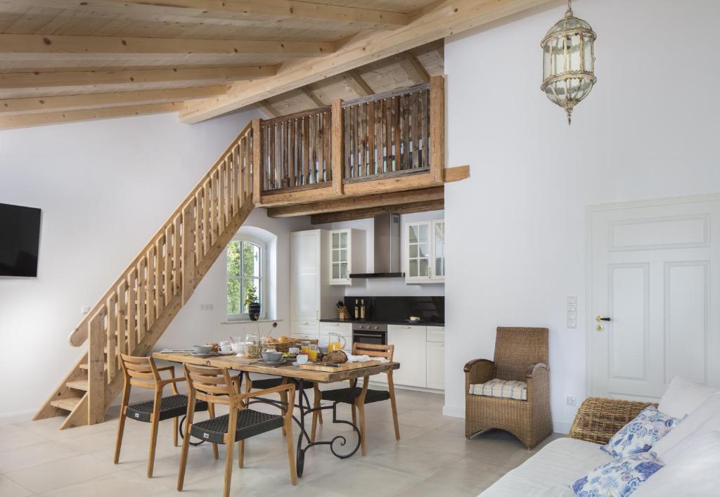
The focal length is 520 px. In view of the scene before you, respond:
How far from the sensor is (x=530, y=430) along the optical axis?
4797 mm

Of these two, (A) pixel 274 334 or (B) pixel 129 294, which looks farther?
(A) pixel 274 334

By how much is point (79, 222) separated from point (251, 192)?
2399 mm

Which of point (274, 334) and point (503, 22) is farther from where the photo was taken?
point (274, 334)

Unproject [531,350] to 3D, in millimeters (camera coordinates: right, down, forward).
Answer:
(1748, 1041, 5348)

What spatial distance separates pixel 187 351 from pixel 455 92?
4.13 metres

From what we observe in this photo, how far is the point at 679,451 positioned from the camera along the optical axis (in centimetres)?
224

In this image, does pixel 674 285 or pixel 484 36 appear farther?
pixel 484 36

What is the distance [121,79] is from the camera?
529 cm

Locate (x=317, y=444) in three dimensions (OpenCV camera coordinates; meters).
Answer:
(-0.37, 1.72, 4.58)

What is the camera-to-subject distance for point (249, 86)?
7.12 m

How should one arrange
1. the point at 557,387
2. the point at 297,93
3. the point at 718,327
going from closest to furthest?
the point at 718,327
the point at 557,387
the point at 297,93

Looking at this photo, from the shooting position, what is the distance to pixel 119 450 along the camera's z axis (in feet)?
14.7

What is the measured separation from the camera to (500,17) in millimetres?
5508

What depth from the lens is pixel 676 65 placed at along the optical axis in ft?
15.8

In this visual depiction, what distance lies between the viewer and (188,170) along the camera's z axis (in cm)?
801

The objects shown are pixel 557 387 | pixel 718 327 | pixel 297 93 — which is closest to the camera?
pixel 718 327

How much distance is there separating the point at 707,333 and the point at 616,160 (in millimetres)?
1771

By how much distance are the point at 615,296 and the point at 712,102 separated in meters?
1.92

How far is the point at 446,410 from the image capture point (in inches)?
241

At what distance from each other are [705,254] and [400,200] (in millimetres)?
3695

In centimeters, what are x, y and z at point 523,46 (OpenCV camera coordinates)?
(177, -220, 569)

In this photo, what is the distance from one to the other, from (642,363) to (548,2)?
3659 mm
